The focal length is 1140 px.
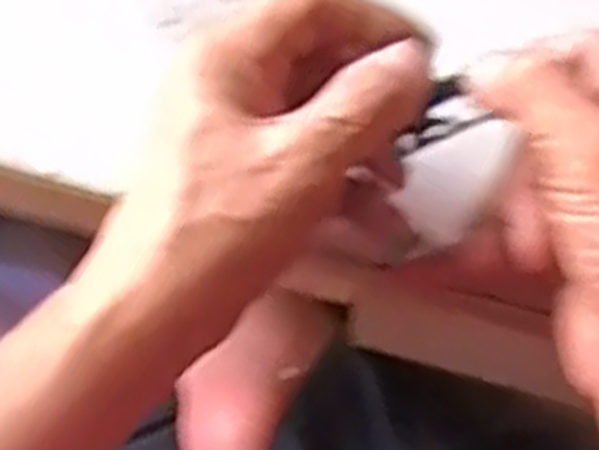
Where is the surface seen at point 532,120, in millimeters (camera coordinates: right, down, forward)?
(68, -31, 344)

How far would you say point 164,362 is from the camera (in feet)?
1.140

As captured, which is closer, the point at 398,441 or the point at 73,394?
the point at 73,394

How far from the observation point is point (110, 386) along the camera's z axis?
1.096ft

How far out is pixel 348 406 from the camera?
58.5cm

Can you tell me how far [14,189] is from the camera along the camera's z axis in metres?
0.605

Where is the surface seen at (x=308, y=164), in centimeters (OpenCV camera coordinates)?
(0.3, -1.7, 33.0)

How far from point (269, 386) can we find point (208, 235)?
263 mm

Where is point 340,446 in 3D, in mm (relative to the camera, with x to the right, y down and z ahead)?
(19, 108, 576)

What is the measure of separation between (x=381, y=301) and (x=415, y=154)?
20.4 centimetres

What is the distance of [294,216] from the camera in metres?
0.333

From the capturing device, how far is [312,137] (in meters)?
0.336

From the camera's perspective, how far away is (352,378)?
59.1 cm

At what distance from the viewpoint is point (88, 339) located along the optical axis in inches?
12.86

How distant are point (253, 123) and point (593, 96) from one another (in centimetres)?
11.3

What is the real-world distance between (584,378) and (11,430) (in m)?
0.169

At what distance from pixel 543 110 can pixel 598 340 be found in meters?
0.069

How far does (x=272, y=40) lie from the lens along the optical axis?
0.351 metres

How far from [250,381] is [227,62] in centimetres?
26.8

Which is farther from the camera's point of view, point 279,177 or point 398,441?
point 398,441
